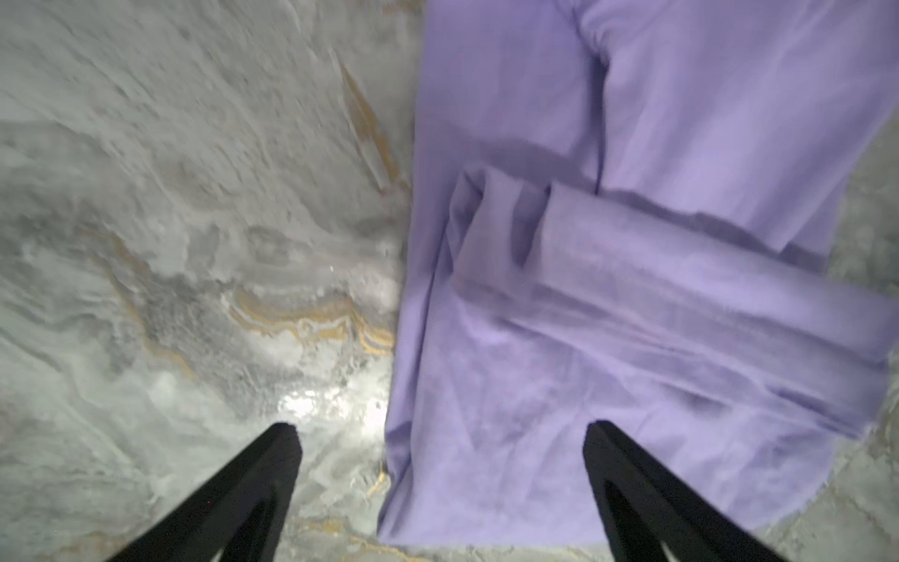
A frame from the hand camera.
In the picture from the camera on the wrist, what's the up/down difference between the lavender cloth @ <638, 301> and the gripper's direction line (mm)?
Up: 17 mm
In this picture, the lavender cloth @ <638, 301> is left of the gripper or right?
Right
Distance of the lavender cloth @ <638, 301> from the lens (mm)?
129 mm
